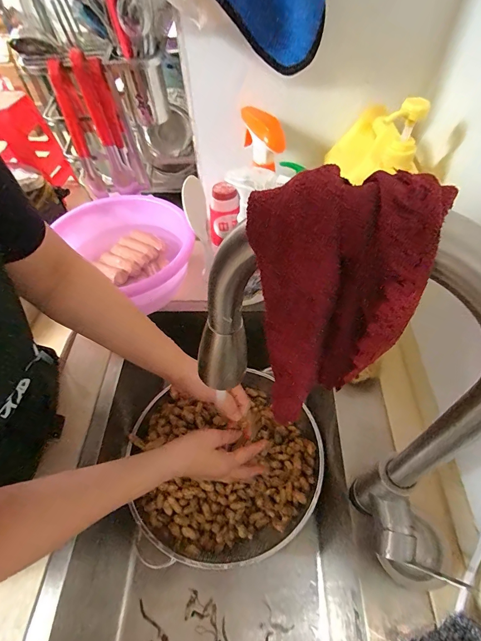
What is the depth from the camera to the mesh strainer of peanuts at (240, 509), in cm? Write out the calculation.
Edges: (248, 369), (248, 563)
True size across the line of sight ≈ 34.9 cm
Apparent size = 563 − 369 = 194 px
Focal length ≈ 320 px
Depth = focal length × true size ÷ apparent size = 320 × 34.9 ÷ 194 = 57.6 cm
